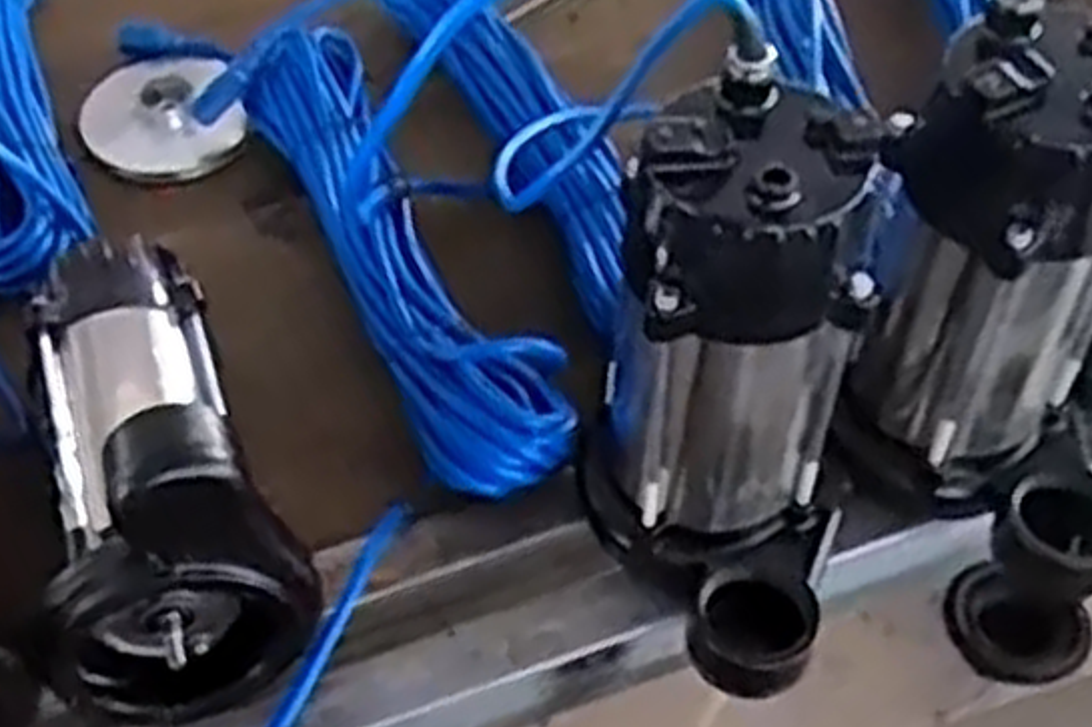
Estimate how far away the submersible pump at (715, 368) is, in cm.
62.7
